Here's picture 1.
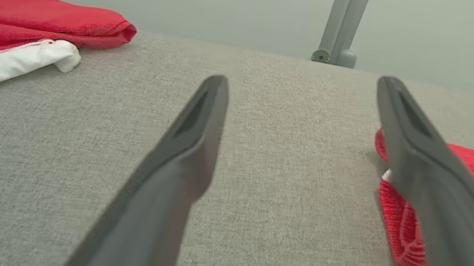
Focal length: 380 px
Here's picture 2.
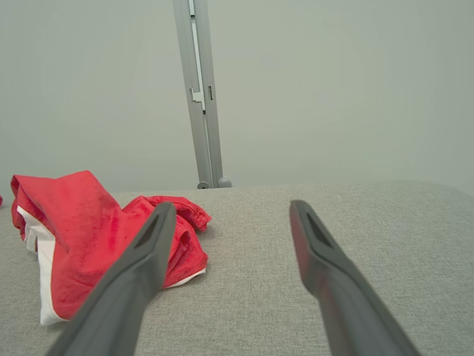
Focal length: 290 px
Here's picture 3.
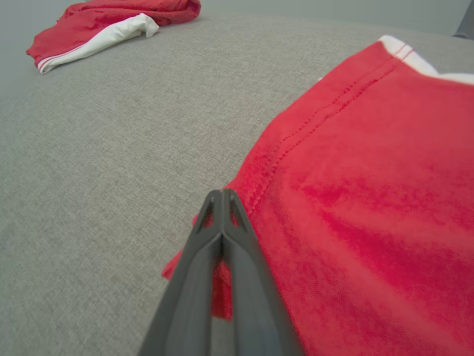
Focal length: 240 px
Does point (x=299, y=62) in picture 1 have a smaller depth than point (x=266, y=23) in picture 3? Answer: No
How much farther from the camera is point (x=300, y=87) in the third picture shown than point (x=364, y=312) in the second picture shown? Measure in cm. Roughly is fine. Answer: 12 centimeters
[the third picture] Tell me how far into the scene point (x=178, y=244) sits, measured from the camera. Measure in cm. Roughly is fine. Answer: 13 centimeters
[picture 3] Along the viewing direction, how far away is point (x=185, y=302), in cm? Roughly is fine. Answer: 6 centimeters
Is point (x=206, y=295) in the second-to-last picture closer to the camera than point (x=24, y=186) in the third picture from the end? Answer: No
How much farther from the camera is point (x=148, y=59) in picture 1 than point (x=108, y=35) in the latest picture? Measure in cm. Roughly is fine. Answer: 7 centimeters
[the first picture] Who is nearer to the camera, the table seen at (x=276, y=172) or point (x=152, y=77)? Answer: The table seen at (x=276, y=172)
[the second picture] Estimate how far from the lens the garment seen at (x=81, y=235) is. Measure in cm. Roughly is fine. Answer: 26 centimeters
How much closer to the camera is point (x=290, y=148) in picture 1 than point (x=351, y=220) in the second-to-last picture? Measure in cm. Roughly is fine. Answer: 9 centimeters
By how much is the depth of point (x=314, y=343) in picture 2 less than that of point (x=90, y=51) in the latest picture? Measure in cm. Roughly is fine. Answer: 7 centimeters
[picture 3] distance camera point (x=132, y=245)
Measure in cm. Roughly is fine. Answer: 13 centimeters
